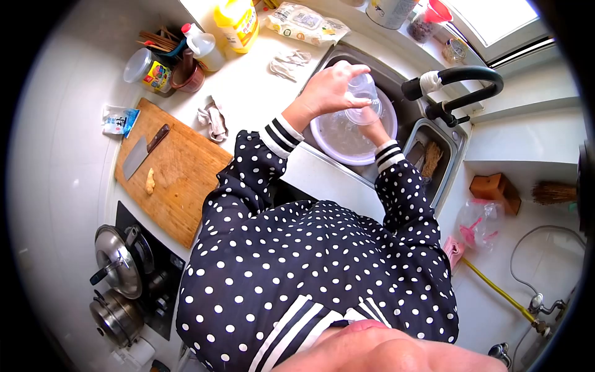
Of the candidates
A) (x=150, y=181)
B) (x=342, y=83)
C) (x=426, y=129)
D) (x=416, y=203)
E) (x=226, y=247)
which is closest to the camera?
(x=226, y=247)

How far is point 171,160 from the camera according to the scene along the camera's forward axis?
1.611 ft

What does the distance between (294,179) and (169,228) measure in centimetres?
44.8

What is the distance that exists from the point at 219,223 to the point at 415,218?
1.118ft

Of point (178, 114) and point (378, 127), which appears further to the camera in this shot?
point (178, 114)

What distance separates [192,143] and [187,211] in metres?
0.21

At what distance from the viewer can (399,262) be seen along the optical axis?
0.27 metres

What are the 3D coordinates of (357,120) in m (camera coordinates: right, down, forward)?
(0.131, -0.159, 0.407)

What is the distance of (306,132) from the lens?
725mm

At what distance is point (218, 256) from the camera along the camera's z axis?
0.635 ft

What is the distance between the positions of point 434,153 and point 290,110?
2.084ft

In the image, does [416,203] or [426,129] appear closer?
[416,203]

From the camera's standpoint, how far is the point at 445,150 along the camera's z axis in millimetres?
591

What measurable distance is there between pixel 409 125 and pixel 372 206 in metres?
0.40

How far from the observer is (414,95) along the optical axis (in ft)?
1.07

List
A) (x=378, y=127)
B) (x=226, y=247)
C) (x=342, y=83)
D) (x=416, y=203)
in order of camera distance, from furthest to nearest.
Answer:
(x=378, y=127), (x=416, y=203), (x=342, y=83), (x=226, y=247)

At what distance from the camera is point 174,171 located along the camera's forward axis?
495 millimetres

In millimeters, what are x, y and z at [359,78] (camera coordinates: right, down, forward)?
(104, -198, 287)

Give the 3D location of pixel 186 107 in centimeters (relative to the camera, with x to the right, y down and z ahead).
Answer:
(-38.2, -27.2, 50.3)

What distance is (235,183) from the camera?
0.28 metres

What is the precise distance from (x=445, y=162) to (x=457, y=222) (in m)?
0.24

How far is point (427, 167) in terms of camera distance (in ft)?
2.04

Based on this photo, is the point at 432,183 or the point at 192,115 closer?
the point at 192,115
